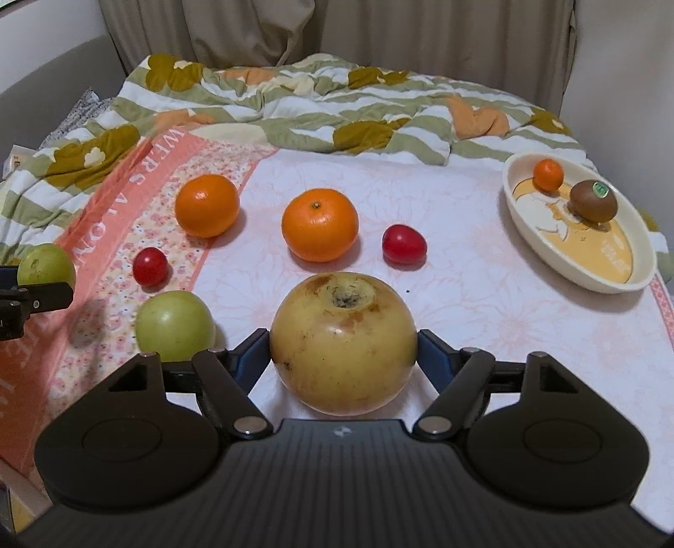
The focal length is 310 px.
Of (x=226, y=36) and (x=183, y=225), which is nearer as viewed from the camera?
(x=183, y=225)

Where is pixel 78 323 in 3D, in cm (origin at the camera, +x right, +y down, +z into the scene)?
(-23.1, 5.7, 20.1)

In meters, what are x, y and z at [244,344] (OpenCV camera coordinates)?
(-0.038, 0.034, 0.118)

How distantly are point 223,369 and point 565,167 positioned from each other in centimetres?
40.4

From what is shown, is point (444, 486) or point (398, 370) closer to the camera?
point (444, 486)

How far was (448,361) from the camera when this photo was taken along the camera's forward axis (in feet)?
0.327

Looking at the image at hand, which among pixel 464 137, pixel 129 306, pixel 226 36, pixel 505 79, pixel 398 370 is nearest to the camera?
pixel 398 370

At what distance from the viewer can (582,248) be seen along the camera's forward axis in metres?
0.243

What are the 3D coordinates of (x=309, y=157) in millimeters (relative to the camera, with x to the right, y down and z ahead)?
(-35, -117, 350)

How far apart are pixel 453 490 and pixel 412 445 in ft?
0.045

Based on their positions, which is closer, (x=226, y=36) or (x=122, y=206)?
(x=122, y=206)

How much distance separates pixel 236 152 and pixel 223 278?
0.219 m

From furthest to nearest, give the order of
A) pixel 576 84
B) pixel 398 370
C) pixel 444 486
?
1. pixel 576 84
2. pixel 398 370
3. pixel 444 486

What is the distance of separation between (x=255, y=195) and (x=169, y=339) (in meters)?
0.181

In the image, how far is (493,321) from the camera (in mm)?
206

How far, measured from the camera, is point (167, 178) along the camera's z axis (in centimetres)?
33.0

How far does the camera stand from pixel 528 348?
0.622 feet

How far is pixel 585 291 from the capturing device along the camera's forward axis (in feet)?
0.711

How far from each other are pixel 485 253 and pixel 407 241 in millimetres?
76

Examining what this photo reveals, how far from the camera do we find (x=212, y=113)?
78.9 cm

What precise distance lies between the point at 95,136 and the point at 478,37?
150.7cm

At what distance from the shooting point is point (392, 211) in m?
0.279

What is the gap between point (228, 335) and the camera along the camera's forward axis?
0.666 ft
